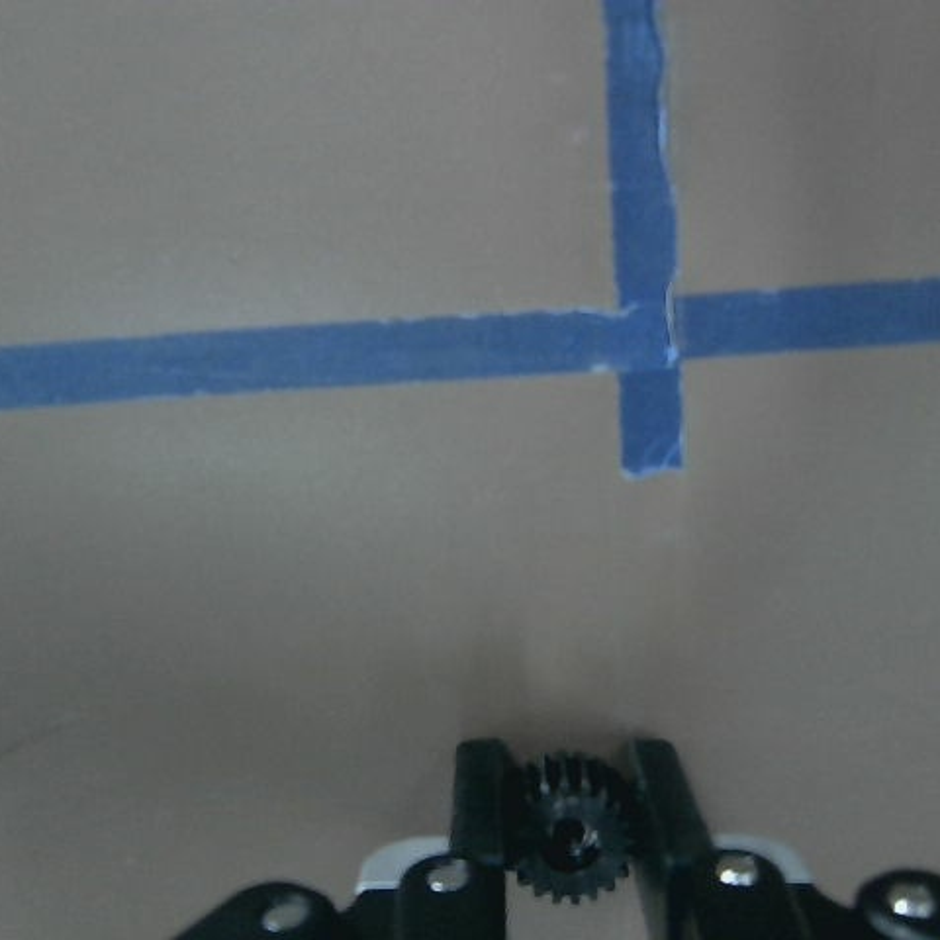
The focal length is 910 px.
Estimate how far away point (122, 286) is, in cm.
14.2
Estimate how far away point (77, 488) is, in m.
0.147
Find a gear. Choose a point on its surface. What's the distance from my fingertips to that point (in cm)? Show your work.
Where the fingertips would meet: at (563, 799), depth ≈ 16.0 cm
Gear: at (576, 837), depth ≈ 13.3 cm
Forward = object depth − fingertip depth = 13.3 − 16.0 = -2.7 cm
Right of the fingertips ≈ 0.0 cm
Down from the fingertips ≈ -0.4 cm
Straight-line distance = √(forward² + right² + down²) = √((-2.7)² + 0.0² + (-0.4)²) = 2.7 cm
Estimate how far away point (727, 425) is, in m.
0.145
